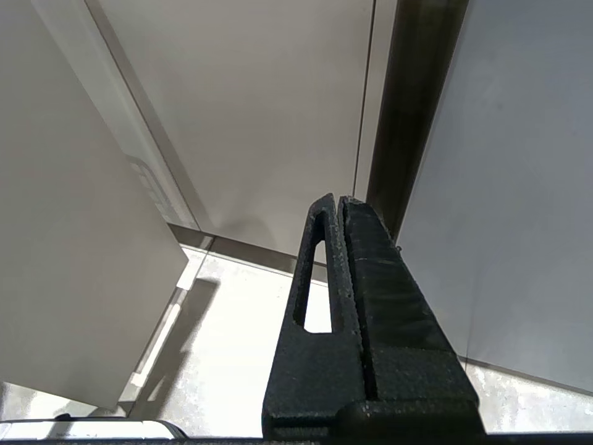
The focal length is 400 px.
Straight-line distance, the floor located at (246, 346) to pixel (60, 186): 466 millimeters.
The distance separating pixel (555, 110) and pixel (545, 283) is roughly 231 millimeters.
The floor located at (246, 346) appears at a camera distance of 780 millimeters.
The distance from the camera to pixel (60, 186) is 445 millimeters.
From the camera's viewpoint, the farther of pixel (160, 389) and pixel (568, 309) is pixel (160, 389).
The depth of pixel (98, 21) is 441 millimeters.
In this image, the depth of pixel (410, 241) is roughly 446 millimeters.
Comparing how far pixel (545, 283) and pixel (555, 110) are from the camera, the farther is pixel (545, 283).
